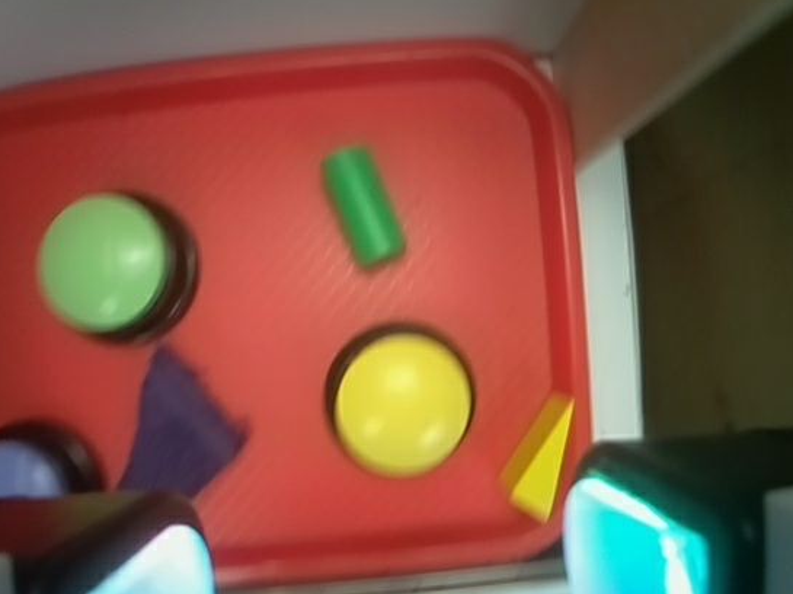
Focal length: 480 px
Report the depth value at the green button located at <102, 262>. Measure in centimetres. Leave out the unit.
24.5

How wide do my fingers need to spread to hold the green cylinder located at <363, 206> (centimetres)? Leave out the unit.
2.9

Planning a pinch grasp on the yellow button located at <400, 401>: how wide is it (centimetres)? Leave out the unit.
7.9

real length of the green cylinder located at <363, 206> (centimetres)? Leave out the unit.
6.2

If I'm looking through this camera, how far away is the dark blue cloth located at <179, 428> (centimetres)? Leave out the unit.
26.9

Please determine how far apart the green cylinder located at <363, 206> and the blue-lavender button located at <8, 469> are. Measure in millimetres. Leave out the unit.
246

